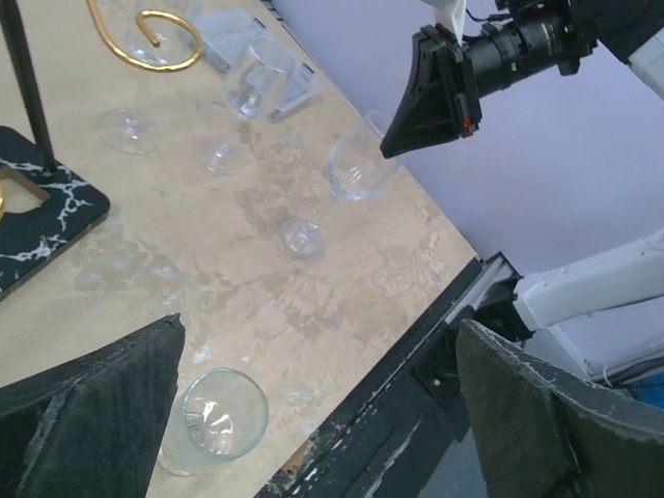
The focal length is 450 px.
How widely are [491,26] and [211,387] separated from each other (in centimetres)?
41.2

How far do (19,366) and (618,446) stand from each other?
45.0cm

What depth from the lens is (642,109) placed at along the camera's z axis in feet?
2.168

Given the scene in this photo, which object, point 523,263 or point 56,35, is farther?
point 523,263

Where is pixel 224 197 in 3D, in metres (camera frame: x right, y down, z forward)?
(-0.143, -0.068, 0.597)

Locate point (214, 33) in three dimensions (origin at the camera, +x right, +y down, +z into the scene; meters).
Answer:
(-0.190, -0.346, 0.722)

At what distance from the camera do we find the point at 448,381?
2.070 feet

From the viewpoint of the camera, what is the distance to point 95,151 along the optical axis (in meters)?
0.532

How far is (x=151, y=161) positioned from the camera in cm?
56.8

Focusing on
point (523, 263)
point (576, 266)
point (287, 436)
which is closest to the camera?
point (287, 436)

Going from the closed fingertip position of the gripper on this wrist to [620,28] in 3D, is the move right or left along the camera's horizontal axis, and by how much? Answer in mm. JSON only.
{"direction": "right", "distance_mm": 249}

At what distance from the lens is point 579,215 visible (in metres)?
0.771

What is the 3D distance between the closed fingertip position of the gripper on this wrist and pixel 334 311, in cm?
44.9

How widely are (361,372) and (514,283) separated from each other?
0.234m

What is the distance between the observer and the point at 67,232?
0.444 m

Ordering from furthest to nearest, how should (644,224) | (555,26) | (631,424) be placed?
(644,224) > (555,26) > (631,424)

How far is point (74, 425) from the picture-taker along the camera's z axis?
0.086 meters

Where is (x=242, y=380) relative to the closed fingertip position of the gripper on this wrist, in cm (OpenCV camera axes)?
(-6.9, 8.1, 21.5)

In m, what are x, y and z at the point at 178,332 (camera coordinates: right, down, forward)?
(-0.049, 0.027, 0.144)

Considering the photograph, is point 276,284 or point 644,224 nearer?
point 276,284

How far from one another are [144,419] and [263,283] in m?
0.440

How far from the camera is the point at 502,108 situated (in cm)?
78.2

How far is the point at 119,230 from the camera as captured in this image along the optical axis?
0.495m

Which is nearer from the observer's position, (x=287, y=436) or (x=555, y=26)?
(x=555, y=26)

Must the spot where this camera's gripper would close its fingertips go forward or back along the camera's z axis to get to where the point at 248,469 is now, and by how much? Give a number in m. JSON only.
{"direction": "forward", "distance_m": 0.284}

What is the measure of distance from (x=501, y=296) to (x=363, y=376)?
0.682 ft

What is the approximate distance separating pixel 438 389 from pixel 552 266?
386mm
